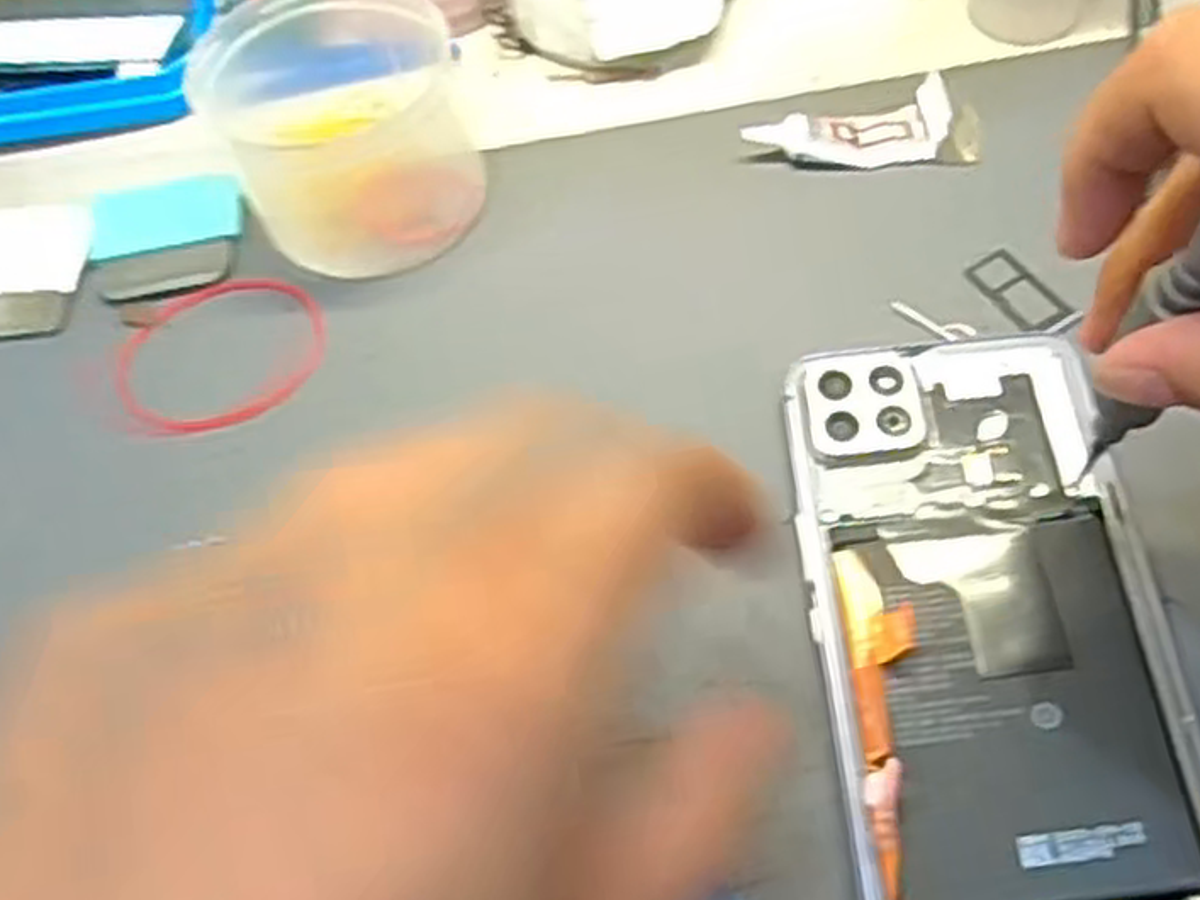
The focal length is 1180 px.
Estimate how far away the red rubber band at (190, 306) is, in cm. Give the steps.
Endpoints: (115, 393), (327, 322)
Actual size ≈ 5.8 cm
Size in the image = √((327 − 115)² + (393 − 322)²) = 224 px
Distance from the camera = focal length × actual size / size in the image = 1180 × 5.8 / 224 = 30.6 cm
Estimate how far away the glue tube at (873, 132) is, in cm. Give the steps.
Endpoints: (753, 153), (951, 97)
Actual size ≈ 5.9 cm
Size in the image = √((951 − 753)² + (153 − 97)²) = 206 px
Distance from the camera = focal length × actual size / size in the image = 1180 × 5.9 / 206 = 33.8 cm
